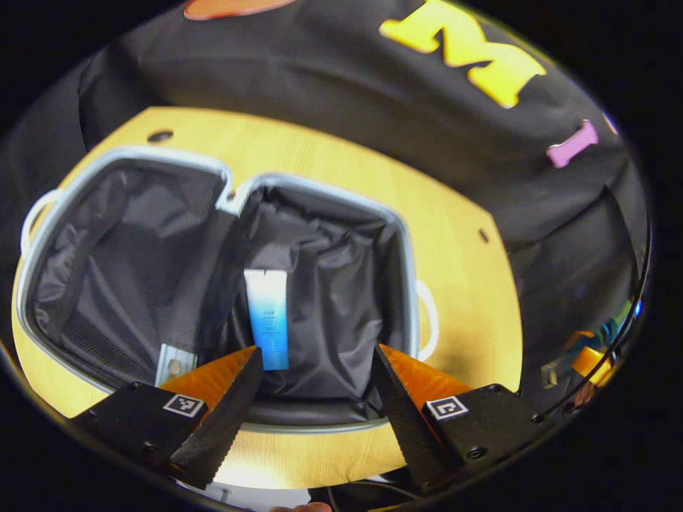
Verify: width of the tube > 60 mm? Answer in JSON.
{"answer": false}

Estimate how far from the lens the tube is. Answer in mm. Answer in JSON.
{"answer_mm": 216}

